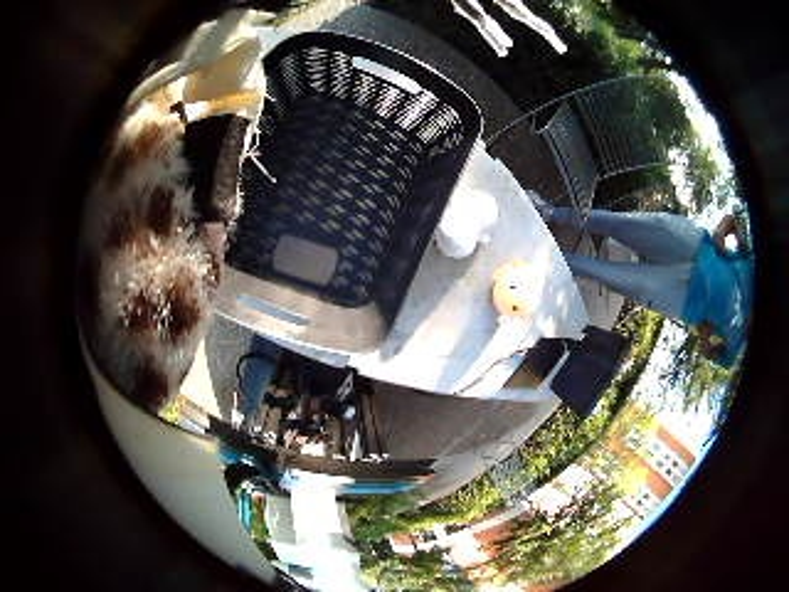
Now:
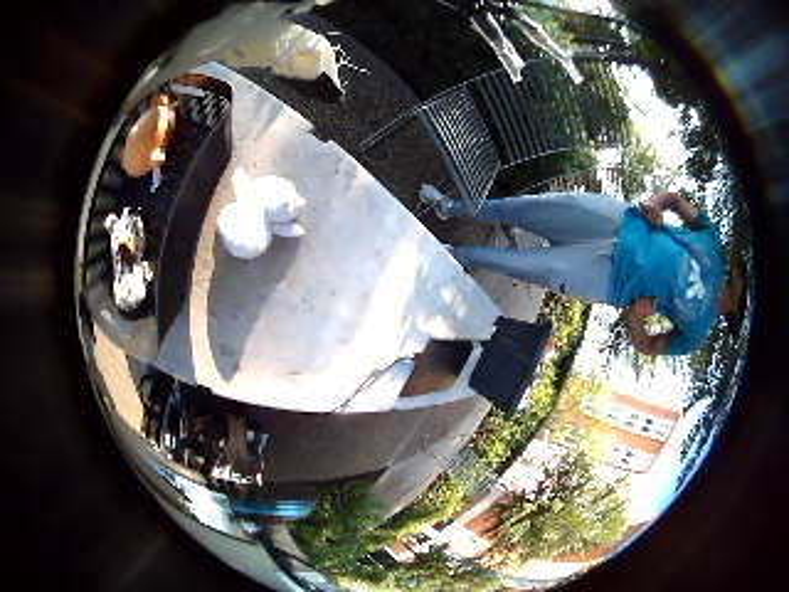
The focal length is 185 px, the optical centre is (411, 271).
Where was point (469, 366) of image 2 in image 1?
[556, 369]
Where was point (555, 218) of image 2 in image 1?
[651, 239]
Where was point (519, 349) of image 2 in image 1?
[600, 355]
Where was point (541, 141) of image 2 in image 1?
[631, 156]
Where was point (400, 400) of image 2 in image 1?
[501, 390]
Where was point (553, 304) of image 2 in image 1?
[628, 319]
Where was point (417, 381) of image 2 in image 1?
[520, 374]
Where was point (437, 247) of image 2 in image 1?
[559, 256]
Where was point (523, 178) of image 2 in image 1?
[614, 187]
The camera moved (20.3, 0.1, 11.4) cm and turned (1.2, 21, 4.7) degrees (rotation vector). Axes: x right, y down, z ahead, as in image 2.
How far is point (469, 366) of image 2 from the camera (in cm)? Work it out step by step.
In image 1: (556, 369)
Lens distortion: too large to triangulate
Depth by eye ≈ 89.1 cm
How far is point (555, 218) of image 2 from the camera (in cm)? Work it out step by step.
In image 1: (651, 239)
Lens distortion: too large to triangulate
Depth by eye ≈ 59.5 cm
